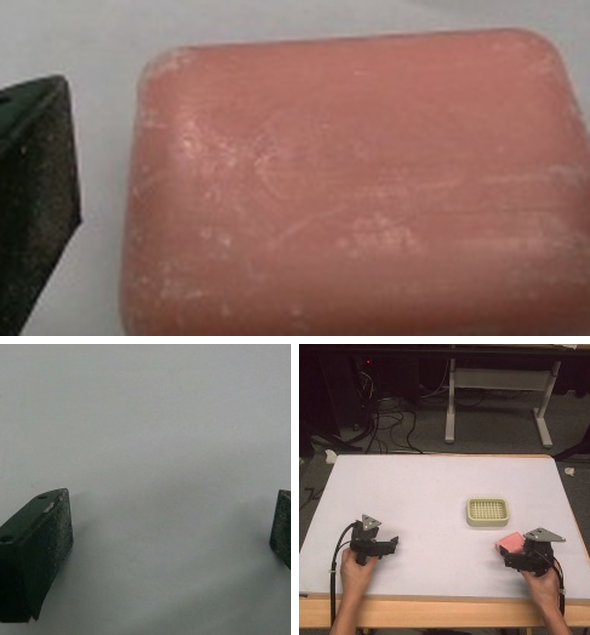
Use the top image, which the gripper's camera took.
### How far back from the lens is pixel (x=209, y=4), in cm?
16.1

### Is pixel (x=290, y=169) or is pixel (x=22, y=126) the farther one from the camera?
pixel (x=290, y=169)

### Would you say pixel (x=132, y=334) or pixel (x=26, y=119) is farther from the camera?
pixel (x=132, y=334)

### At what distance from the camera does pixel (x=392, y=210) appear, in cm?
10.4

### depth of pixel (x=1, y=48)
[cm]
15.7

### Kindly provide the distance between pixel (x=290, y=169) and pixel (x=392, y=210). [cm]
1.7

